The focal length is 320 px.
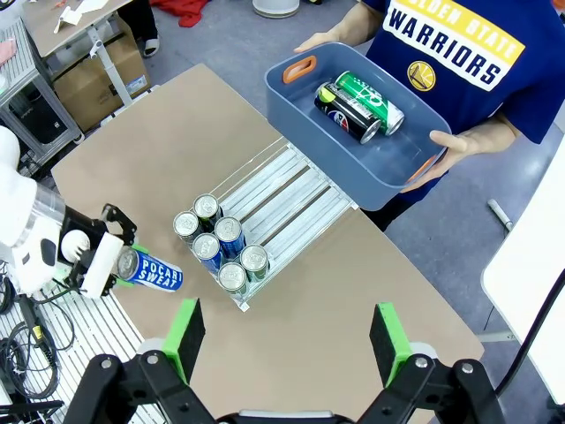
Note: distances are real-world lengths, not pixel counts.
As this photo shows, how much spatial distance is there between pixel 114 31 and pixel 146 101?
143.3 cm

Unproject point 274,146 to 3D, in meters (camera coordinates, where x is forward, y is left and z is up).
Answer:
(0.829, 0.020, 0.198)

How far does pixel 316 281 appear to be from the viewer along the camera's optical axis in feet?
2.33

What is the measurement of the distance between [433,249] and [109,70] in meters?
2.16

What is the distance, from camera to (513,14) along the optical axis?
313mm

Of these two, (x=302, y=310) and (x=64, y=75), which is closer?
(x=302, y=310)

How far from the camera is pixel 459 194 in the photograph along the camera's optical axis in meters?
1.84

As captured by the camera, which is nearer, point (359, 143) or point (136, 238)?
point (359, 143)

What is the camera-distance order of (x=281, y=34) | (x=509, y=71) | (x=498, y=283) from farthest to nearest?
1. (x=281, y=34)
2. (x=498, y=283)
3. (x=509, y=71)

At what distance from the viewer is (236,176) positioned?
79.4cm

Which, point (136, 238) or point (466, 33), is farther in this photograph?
point (136, 238)

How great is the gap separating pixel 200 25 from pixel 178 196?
214.3cm

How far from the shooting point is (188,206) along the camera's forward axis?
0.76m

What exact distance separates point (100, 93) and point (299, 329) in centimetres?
186.8

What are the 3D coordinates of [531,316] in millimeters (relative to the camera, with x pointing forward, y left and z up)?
(694, -728, -279)

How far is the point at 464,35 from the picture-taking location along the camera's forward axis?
15.70 inches

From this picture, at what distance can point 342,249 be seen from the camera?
0.74 m

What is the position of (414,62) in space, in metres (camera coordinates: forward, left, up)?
(0.513, -0.251, 0.300)

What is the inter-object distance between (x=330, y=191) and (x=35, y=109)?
2.14 m

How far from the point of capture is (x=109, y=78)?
63.92 inches

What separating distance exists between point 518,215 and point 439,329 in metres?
1.75

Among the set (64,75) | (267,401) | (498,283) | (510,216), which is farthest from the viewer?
(510,216)

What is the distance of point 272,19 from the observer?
7.355 ft
